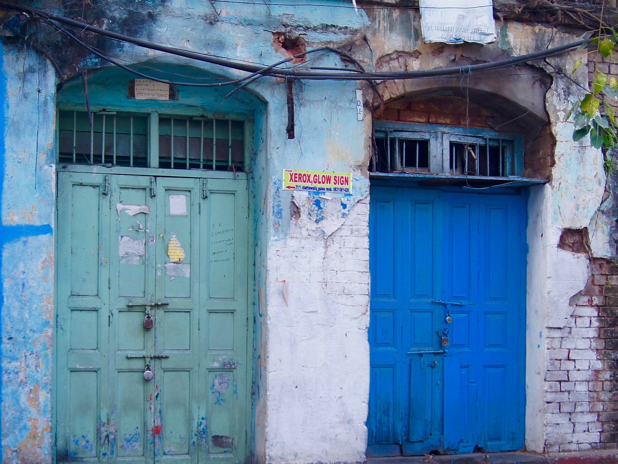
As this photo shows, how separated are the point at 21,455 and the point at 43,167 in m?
1.90

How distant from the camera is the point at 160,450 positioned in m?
5.79

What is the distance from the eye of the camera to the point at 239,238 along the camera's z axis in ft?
19.8

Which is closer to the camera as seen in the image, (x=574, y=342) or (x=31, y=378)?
(x=31, y=378)

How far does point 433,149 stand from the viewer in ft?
22.2

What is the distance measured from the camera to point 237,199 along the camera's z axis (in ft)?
19.9

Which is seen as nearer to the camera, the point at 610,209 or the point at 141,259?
the point at 141,259

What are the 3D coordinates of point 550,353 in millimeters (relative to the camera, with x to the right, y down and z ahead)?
(1901, 962, 6596)

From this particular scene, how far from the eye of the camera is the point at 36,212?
5291mm

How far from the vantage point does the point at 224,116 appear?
6.10m

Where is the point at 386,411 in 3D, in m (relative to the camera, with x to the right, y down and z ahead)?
(0.60, 1.41, 6.43)

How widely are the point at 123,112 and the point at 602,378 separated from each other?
170 inches

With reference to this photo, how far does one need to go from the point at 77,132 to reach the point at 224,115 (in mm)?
1079

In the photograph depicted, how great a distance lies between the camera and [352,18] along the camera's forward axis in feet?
20.2

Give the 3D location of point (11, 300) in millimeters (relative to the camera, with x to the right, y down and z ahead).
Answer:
(-1947, 445, 5223)

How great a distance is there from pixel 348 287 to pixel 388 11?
2.09 m

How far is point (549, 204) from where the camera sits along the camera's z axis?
262 inches

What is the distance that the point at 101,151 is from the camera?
5812mm

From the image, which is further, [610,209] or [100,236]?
[610,209]

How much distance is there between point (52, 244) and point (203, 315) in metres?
1.22

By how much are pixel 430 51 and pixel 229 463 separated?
3.44m
